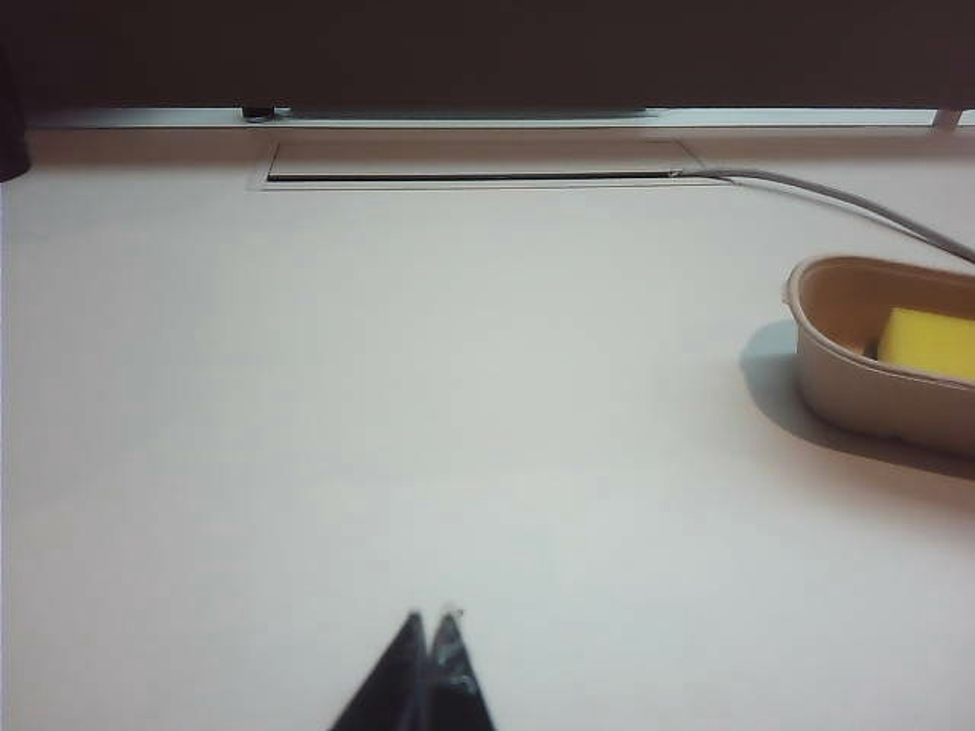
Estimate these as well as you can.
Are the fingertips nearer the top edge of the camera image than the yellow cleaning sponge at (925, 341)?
no
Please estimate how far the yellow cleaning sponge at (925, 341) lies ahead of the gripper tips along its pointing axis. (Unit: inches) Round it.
roughly 9 inches
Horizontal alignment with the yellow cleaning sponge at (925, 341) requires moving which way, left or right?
right
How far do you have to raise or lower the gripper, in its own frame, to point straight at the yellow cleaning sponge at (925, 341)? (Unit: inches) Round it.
3 inches down
